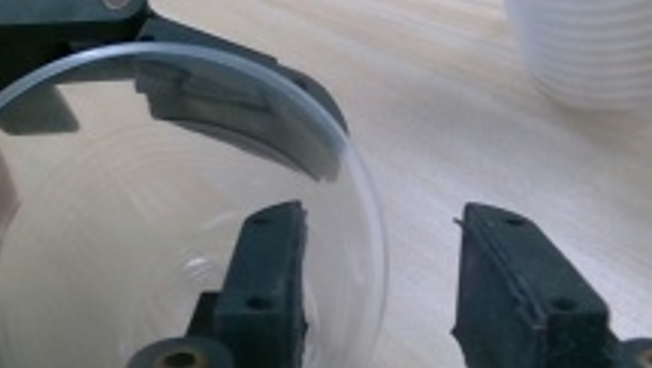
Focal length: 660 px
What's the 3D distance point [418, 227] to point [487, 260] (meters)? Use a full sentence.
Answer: The vector from point [418, 227] to point [487, 260] has a length of 0.11 m.
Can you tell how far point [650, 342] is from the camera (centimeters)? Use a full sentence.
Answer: From where the picture was taken, point [650, 342] is about 8 cm away.
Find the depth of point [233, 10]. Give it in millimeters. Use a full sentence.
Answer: The z-distance from the camera to point [233, 10] is 323 mm.
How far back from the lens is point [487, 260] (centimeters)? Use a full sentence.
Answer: Looking through the camera, point [487, 260] is about 9 cm away.
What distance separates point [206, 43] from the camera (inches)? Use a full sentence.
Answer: From where the picture was taken, point [206, 43] is about 5 in away.
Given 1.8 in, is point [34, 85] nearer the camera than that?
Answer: no
